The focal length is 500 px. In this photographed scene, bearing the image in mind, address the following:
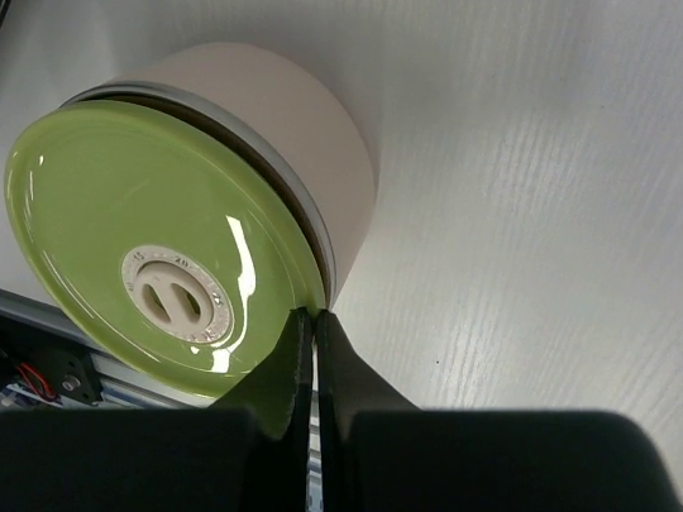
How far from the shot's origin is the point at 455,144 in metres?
0.183

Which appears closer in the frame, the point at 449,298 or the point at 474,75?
the point at 474,75

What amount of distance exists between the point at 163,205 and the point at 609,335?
183mm

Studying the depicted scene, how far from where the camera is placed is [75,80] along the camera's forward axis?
220mm

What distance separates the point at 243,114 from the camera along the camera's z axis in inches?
5.49

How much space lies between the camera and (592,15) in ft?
0.482

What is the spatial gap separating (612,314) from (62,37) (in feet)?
0.851

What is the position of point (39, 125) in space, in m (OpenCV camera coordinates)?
(-0.087, -0.037, 0.138)

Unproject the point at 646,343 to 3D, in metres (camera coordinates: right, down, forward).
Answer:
(0.125, 0.036, 0.206)

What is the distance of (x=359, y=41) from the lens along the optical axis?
0.563 feet

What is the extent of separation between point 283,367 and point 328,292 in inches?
2.27

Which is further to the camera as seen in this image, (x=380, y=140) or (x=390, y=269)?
(x=390, y=269)

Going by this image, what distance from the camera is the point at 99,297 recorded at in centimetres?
18.0

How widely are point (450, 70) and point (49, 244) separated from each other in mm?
152

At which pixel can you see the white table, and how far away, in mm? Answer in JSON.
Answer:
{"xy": [544, 201], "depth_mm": 185}

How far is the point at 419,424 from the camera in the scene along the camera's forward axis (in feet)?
0.110

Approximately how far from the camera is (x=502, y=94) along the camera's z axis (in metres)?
0.167

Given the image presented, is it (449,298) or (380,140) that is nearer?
(380,140)
